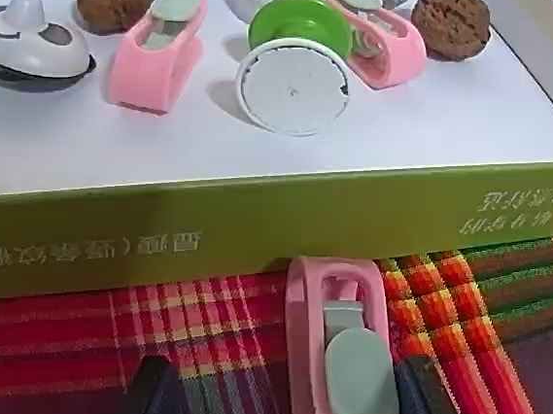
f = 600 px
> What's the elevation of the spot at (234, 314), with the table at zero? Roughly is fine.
roughly 0 centimetres
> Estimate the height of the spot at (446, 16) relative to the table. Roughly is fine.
roughly 2 centimetres
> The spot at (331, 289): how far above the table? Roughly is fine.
roughly 2 centimetres
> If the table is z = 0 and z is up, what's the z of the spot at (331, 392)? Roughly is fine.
roughly 2 centimetres
